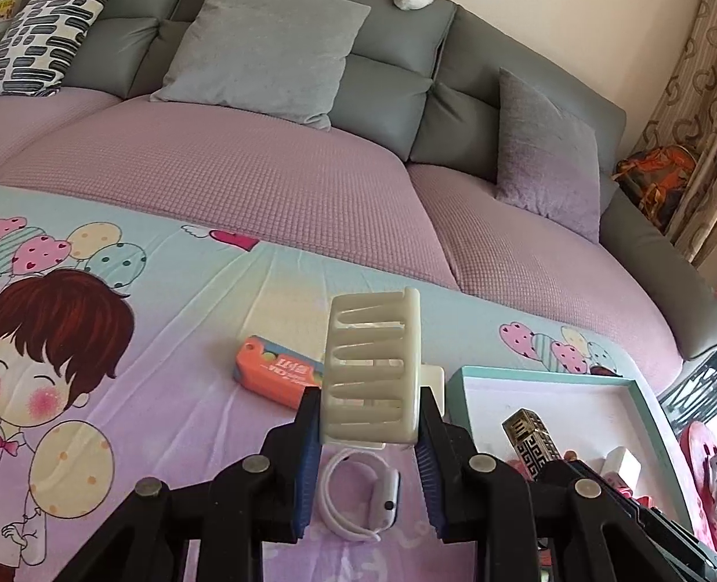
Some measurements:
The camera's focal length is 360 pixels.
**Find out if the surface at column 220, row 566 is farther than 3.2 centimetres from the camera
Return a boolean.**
true

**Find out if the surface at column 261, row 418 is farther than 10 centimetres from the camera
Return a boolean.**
true

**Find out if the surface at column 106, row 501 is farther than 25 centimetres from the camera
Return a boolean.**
false

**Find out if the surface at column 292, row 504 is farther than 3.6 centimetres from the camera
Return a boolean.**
true

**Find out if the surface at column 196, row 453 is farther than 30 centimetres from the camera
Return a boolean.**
false

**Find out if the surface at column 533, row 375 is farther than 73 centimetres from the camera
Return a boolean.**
false

